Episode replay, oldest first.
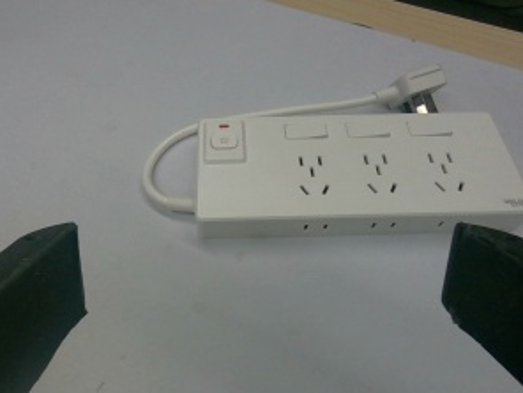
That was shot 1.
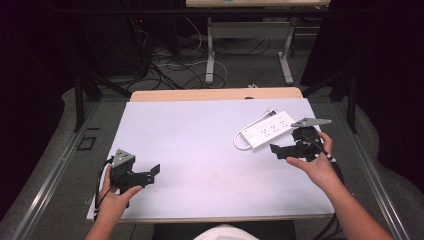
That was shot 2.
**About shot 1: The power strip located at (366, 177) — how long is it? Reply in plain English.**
In the real world, the longest dimension of the power strip located at (366, 177) is about 0.251 metres.

